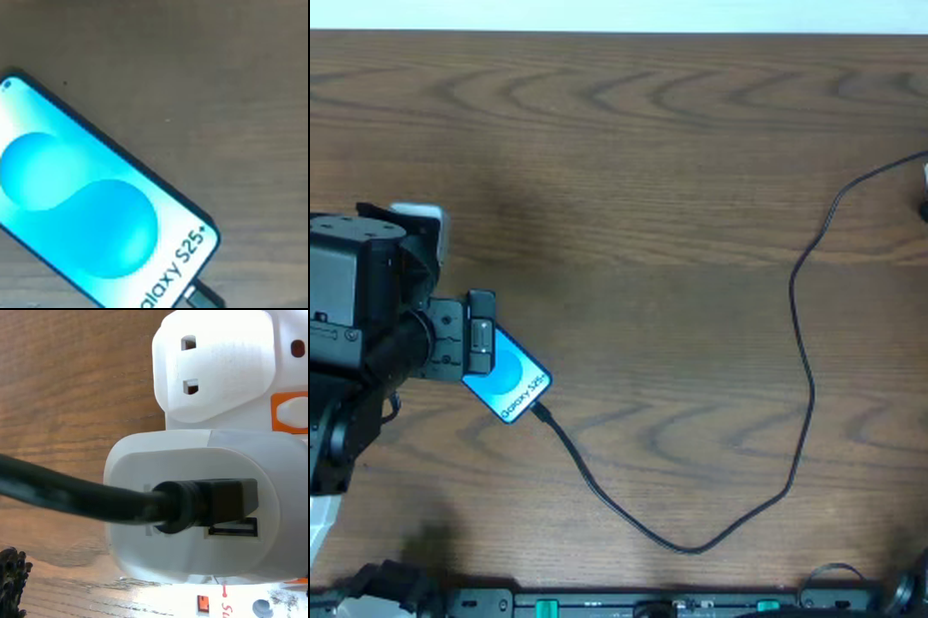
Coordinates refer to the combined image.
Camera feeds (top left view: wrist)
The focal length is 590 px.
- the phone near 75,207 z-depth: 13.1 inches
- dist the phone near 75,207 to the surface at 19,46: 4.0 inches
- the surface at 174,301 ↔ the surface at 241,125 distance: 4.3 inches
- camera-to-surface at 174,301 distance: 13.3 inches
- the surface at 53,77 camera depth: 13.7 inches
